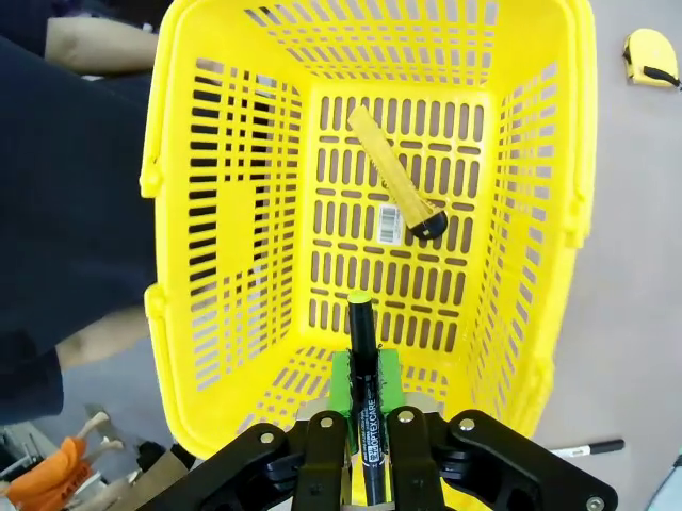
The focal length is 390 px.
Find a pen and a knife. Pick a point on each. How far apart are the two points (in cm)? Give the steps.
Pen: at (361, 333), depth ~ 13.9 cm
Knife: at (396, 176), depth ~ 35.0 cm
Offset across the image ~ 11.4 cm
Depth offset = 35.0 - 13.9 = 21.1 cm
Distance = sqrt(offset across the image**2 + depth offset**2) = sqrt(11.4**2 + 21.1**2) = 24.0 cm
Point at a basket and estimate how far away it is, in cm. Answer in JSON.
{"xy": [581, 160], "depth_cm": 15.2}
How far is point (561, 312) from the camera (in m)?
0.178
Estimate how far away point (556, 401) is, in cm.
36.4
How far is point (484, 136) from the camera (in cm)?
33.0
